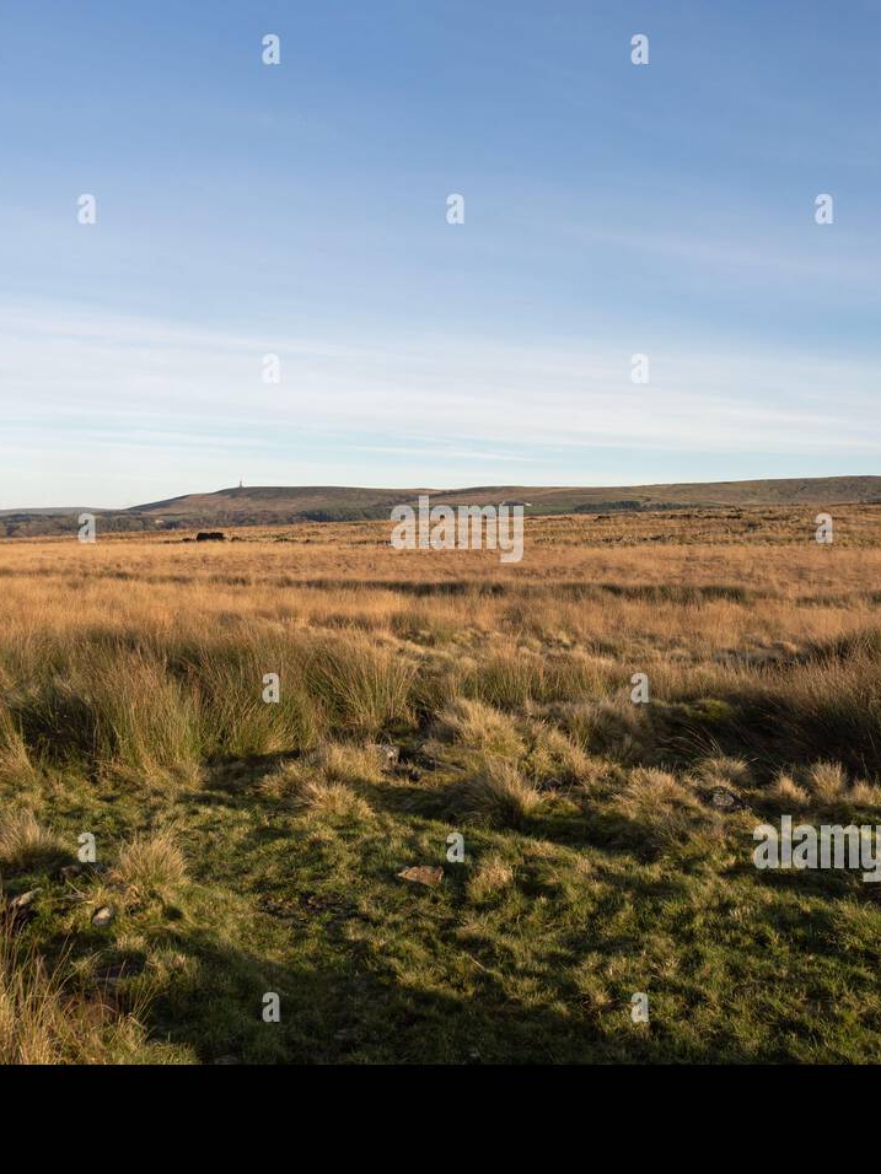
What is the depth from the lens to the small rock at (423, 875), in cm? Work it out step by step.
Edge pixels: (397, 873), (443, 877)
Actual span across the line of sight ≈ 28.6 cm
Span in pixels = √((443 − 397)² + (877 − 873)²) = 46 px
Focal length ≈ 810 px
Distance = focal length × actual span / span in pixels = 810 × 28.6 / 46 = 503.6 cm
